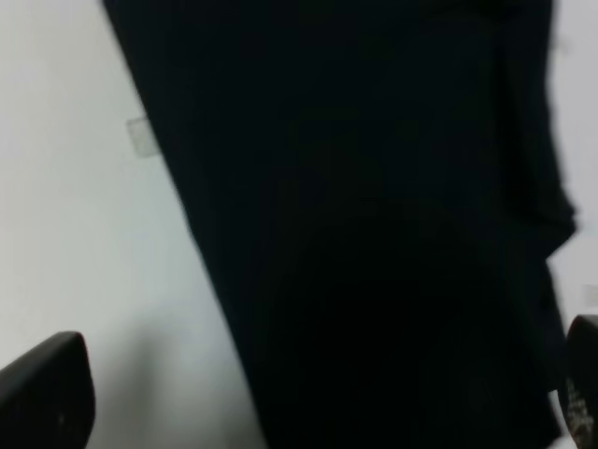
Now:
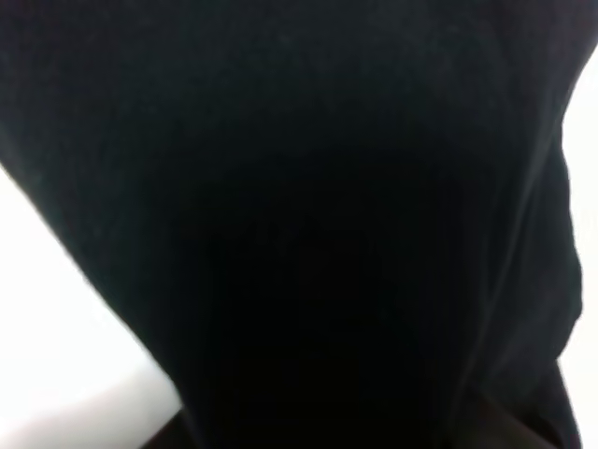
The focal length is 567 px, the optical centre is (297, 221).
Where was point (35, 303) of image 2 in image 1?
[83, 131]
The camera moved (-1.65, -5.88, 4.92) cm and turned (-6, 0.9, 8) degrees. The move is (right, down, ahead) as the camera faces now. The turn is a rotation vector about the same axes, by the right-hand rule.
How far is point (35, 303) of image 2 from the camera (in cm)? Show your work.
Same point in image 1: (83, 131)
Lens distortion: small
Corrected for the turn = (83, 131) rotated by (6, -0.9, -8) degrees = (53, 101)
Disparity in y = 101 - 303 = -202 px
Pixels from centre = 101 - 221 = -120 px
Depth = (focal length * move down - pixels from centre * move ahead) / disparity = (567 * (-5.88) - (-120) * 4.92) / (-202) = (-3333.96 - (-590.4)) / (-202) = -2743.56 / (-202) = 13.6 cm
